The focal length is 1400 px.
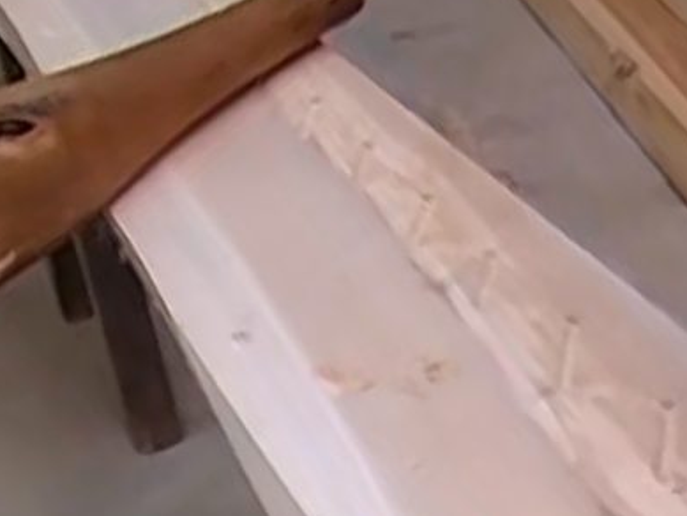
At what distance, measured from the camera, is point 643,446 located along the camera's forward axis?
36.6 centimetres

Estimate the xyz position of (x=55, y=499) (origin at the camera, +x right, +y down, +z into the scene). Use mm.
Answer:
(-264, 221, 1283)

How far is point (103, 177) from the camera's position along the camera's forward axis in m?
0.482

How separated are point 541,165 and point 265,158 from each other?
129.2cm

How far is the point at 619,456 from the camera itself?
0.363 meters

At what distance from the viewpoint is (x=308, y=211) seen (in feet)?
1.593

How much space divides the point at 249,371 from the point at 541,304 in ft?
0.297

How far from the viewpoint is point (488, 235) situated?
464 millimetres

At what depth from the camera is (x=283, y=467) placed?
0.369 m

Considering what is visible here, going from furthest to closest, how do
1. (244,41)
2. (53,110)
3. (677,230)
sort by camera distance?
1. (677,230)
2. (244,41)
3. (53,110)

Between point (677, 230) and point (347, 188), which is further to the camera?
point (677, 230)

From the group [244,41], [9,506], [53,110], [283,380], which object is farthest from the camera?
[9,506]

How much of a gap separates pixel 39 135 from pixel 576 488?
21.5 centimetres

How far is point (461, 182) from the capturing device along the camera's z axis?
0.488 m

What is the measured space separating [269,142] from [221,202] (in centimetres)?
5.1

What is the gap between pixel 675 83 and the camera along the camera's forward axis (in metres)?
1.850

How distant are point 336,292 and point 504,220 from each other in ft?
0.226

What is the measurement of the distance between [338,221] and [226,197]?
0.145 feet

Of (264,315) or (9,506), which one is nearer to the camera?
(264,315)

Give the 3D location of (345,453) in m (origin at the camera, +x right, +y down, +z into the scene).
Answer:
(0.000, 0.052, 0.371)

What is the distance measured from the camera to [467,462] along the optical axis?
1.198 feet

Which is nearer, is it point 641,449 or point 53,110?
point 641,449

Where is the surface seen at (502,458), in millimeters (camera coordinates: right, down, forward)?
(42, 53, 366)
